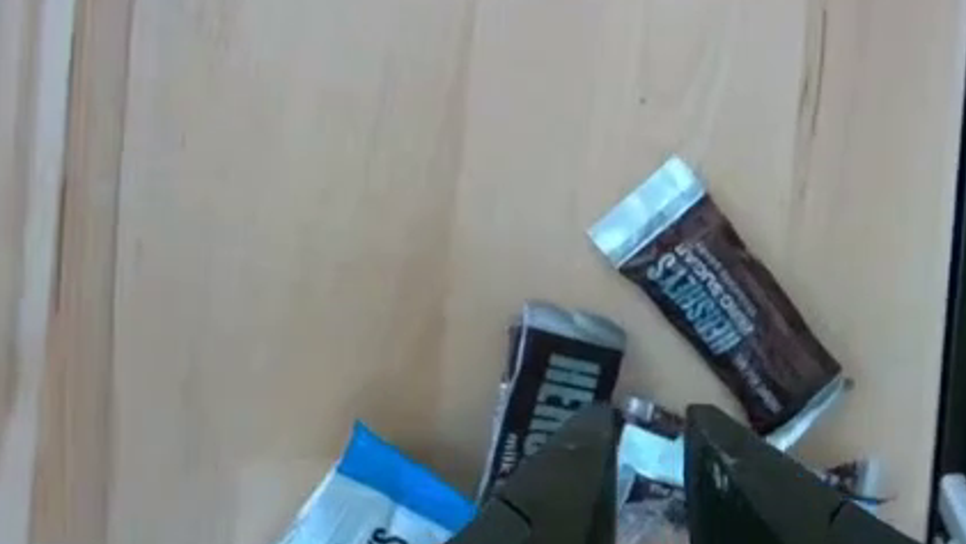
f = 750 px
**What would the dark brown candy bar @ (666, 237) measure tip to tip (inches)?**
3.0 in

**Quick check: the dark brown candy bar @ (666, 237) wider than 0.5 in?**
yes

